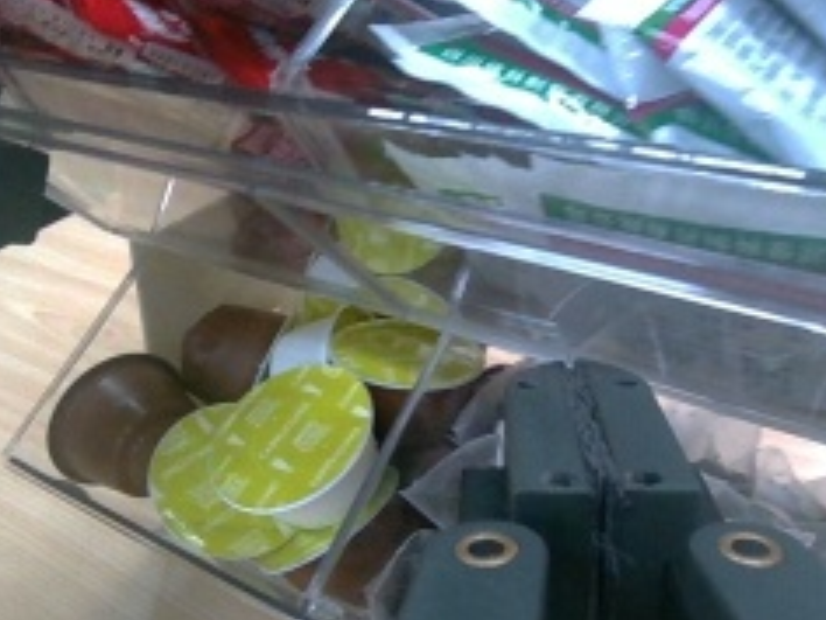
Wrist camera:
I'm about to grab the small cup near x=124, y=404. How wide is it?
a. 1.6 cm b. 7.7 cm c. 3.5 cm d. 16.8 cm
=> c
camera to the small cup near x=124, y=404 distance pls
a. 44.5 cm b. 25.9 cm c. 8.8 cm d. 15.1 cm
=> b
